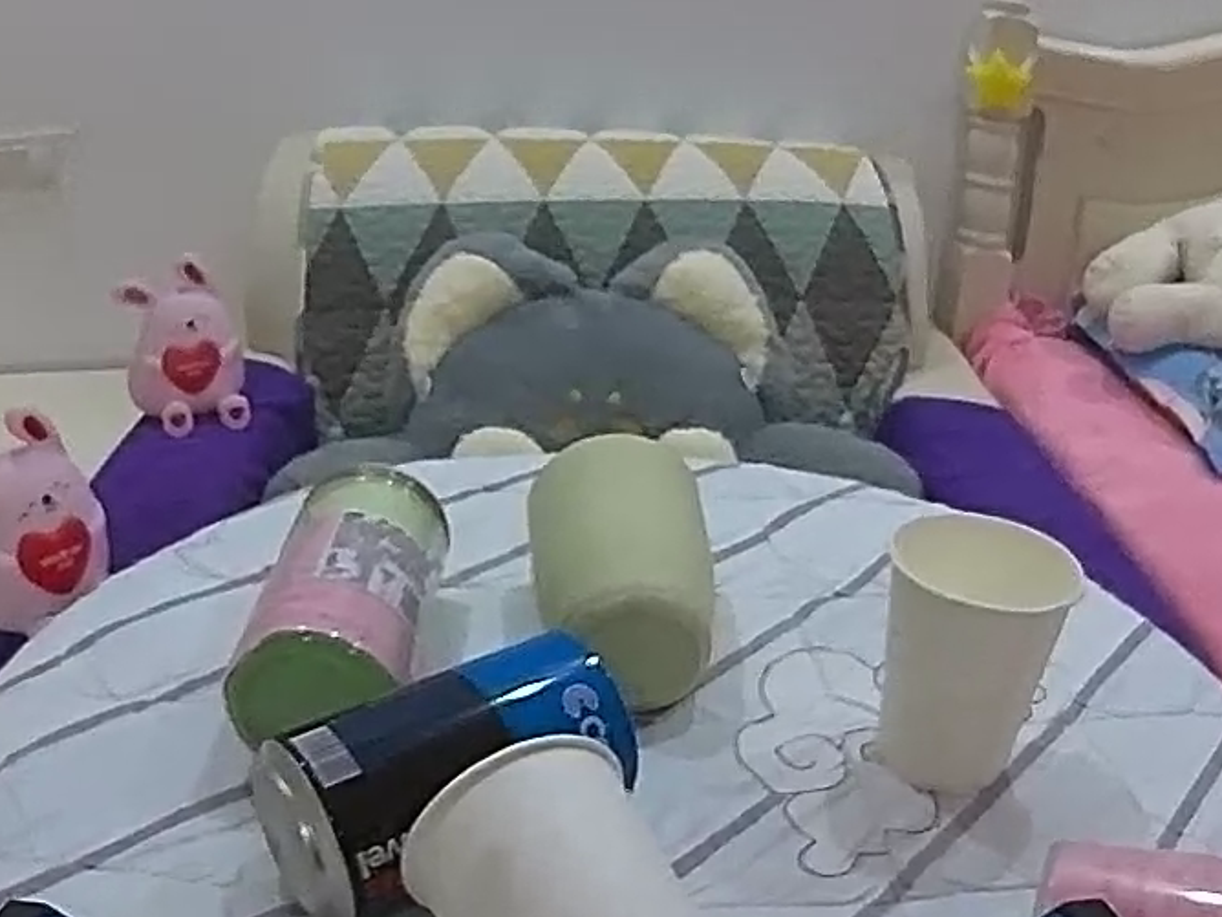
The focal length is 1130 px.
Q1. With a gradient filter shading the lower part of the frame, which of the white paper cup @ (x=536, y=864) or the green cup @ (x=619, y=517) receives heavier shading?
A1. the white paper cup

Q2. Treating the image as a 2D array with row 0 at the bottom, is the white paper cup @ (x=536, y=864) in a lower-numbered row than the green cup @ (x=619, y=517)?
A2. yes

